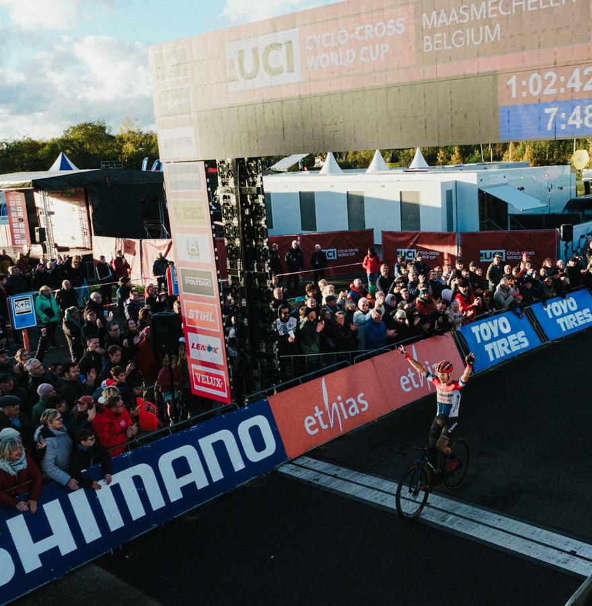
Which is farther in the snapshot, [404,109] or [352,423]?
[352,423]

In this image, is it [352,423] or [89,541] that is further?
[352,423]

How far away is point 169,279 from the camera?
62.5 feet

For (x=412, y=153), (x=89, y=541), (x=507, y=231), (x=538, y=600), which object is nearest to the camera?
(x=538, y=600)

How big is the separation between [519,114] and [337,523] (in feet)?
19.2

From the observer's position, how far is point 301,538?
8305mm

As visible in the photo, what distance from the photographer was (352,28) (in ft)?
32.1

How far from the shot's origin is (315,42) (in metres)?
10.2

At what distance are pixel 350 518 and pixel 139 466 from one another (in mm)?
2810

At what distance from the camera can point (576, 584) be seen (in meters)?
7.04

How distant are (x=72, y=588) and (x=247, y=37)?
27.4 ft

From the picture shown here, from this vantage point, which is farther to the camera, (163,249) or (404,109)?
(163,249)

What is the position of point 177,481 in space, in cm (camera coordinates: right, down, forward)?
(-161, 241, 907)

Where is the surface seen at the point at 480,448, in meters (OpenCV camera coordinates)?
(2.91, 2.30, 10.59)

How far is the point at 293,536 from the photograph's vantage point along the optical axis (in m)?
8.35

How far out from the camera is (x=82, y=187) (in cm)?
2775

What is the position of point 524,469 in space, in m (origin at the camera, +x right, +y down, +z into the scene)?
(3.32, 2.42, 9.76)

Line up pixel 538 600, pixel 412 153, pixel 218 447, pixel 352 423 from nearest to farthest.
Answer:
pixel 538 600
pixel 218 447
pixel 352 423
pixel 412 153

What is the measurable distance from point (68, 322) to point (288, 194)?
18677mm

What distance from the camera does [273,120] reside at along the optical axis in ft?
36.0

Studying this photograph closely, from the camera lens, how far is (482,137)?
30.4 ft

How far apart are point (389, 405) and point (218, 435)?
13.0ft

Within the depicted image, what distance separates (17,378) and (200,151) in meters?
4.88
